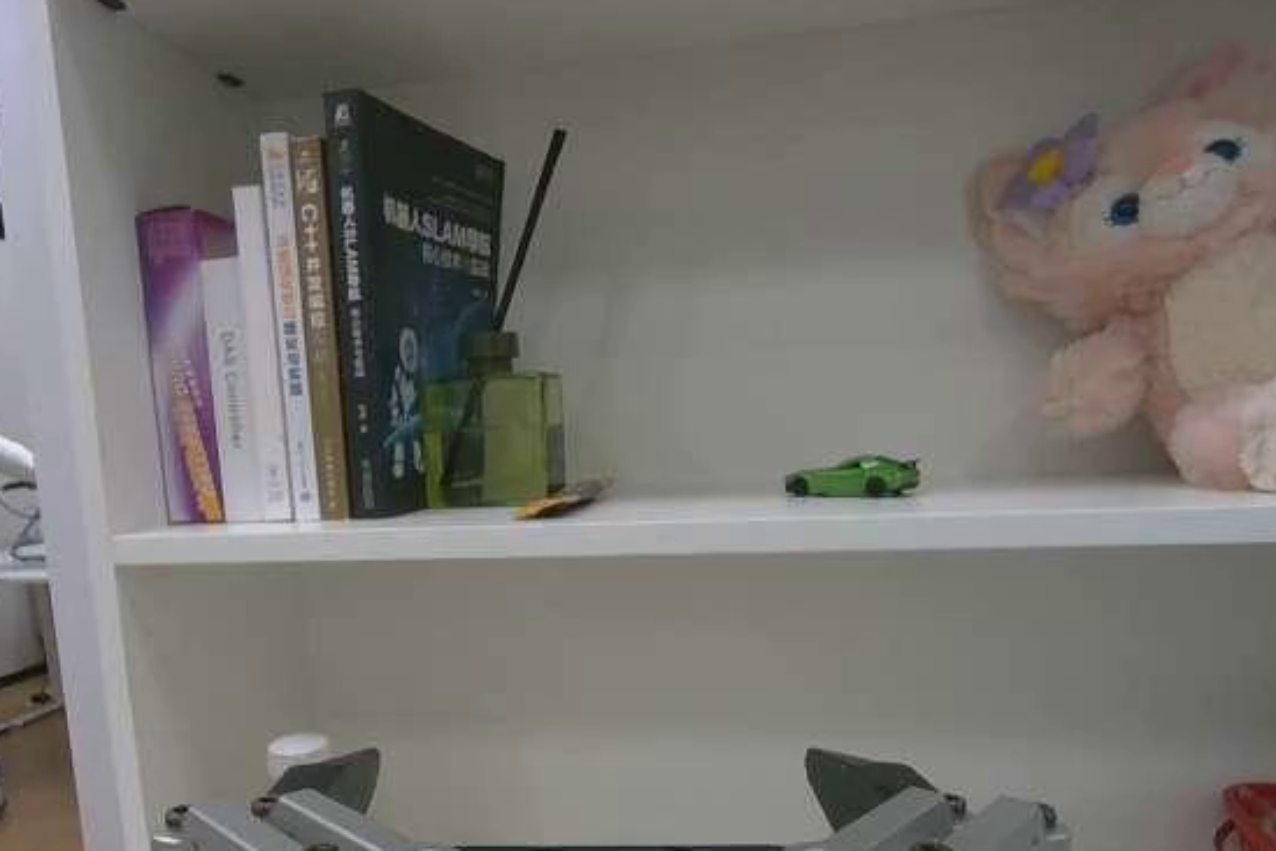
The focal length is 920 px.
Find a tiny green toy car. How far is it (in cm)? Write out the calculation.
Location: (851, 475)
Opposite edges: (789, 476), (919, 476)
Size in pixels = 919 - 789 = 130 px
True size ~ 7.8 cm
Depth = focal length * true size / size in pixels = 920 * 7.8 / 130 = 55.2 cm
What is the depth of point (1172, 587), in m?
0.665
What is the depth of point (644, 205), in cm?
70.0
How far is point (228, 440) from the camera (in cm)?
60.2
